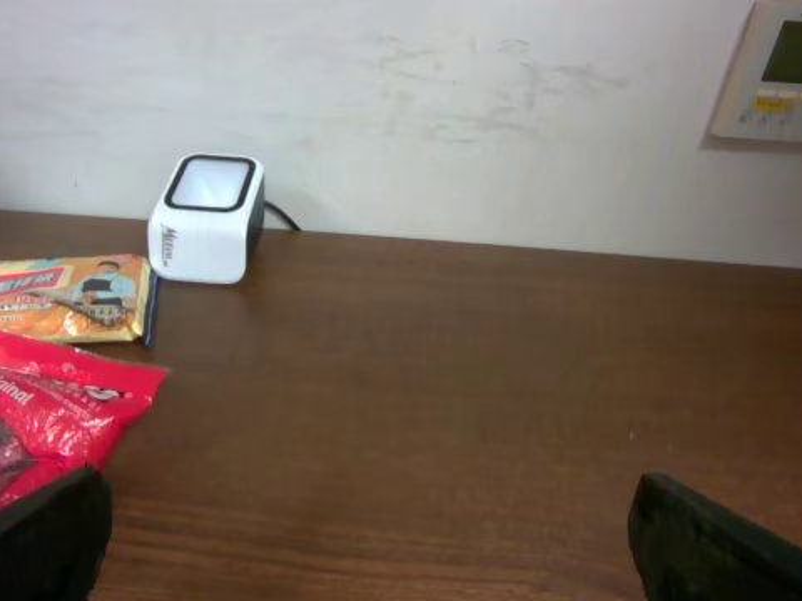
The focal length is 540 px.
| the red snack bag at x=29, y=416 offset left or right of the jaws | 17.7 centimetres to the left. |
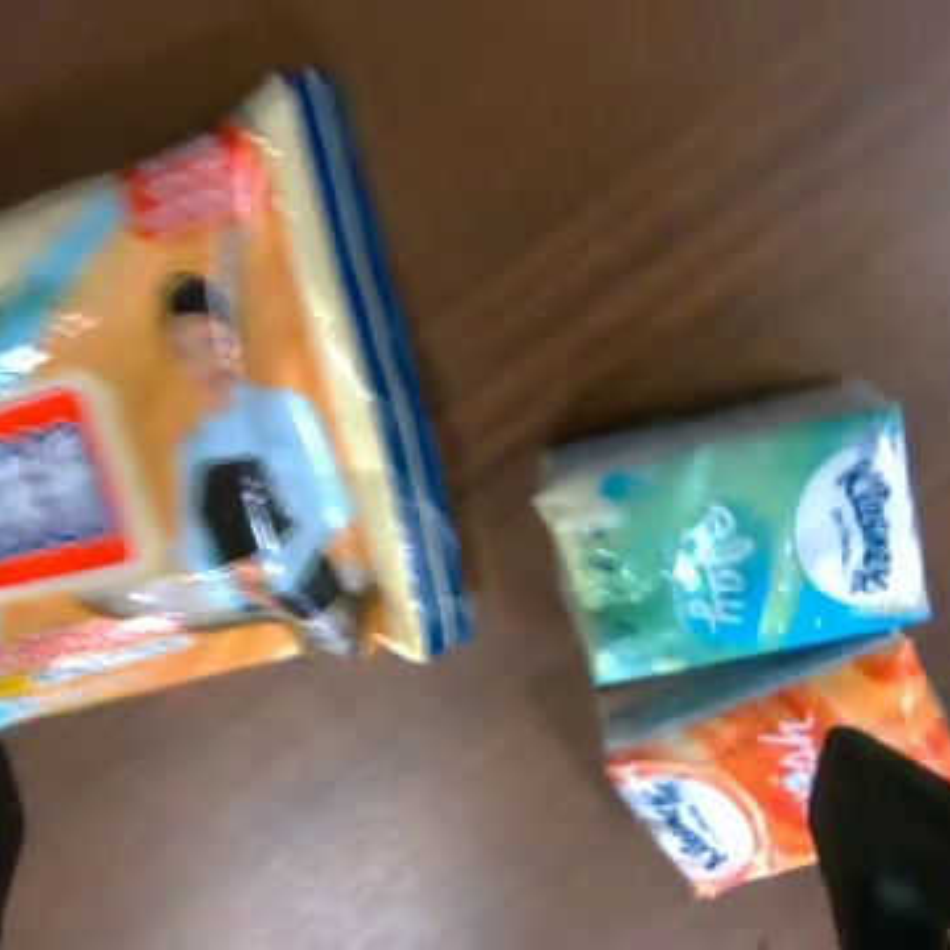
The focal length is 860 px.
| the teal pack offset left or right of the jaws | 6.6 centimetres to the right. |
